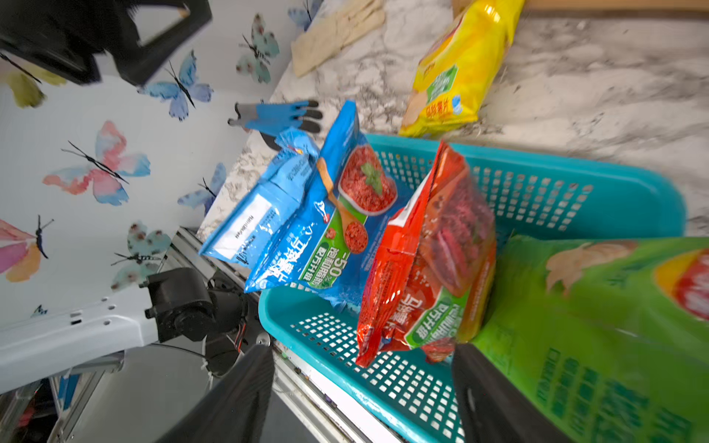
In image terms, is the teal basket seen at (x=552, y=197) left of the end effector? nope
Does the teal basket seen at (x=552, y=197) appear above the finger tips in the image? Yep.
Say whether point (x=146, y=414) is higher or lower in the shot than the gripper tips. In the shot, point (x=146, y=414) appears lower than the gripper tips.
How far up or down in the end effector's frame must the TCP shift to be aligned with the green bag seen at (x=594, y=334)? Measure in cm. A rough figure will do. It's 3 centimetres down.
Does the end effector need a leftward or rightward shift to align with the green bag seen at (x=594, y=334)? Hmm, right.
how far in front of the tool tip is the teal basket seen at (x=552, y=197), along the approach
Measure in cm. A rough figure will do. Looks like 17 centimetres.
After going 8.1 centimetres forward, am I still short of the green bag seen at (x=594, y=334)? nope
